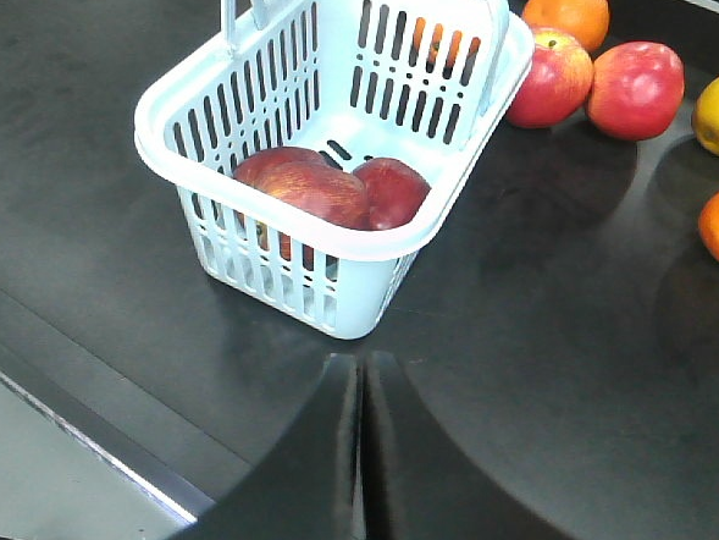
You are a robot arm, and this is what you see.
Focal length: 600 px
How much farther from the viewer is pixel <343, 34> than pixel <134, 435>?
Answer:
4.8 inches
How much farther from the viewer is pixel <271, 144> than pixel <540, 458>?
Answer:
4.0 inches
How much farther from the viewer is pixel <435, 334> than pixel <37, 405>?
Answer:
2.4 inches
Depth of pixel <147, 330> from the viewer?
Answer:
17.4 inches
What's the length of the vector from pixel <343, 34> to pixel <147, 330>?
Answer:
11.5 inches
